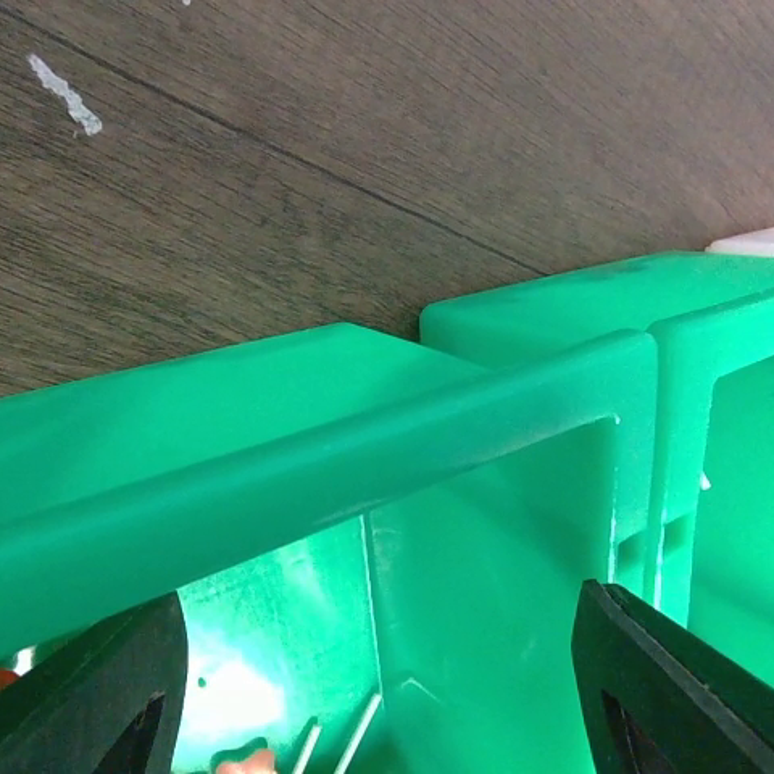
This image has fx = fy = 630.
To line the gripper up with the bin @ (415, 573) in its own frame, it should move 9 mm to the right and 33 mm down.
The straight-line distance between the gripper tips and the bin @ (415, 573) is 60 mm.
